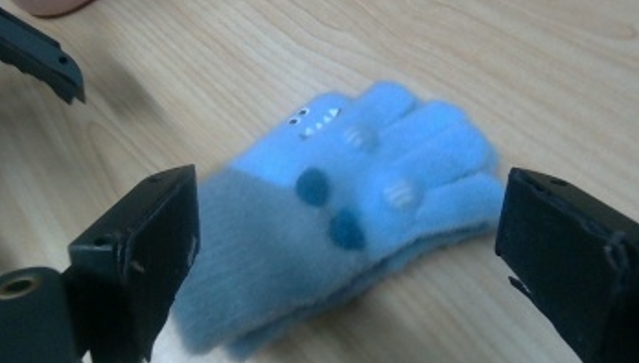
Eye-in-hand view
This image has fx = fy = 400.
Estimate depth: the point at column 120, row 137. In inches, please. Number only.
7.6
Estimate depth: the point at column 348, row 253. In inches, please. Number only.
5.3
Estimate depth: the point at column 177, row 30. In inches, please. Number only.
8.8
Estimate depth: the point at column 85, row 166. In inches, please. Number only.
7.4
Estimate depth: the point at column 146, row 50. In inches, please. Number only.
8.6
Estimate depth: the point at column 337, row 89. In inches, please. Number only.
7.7
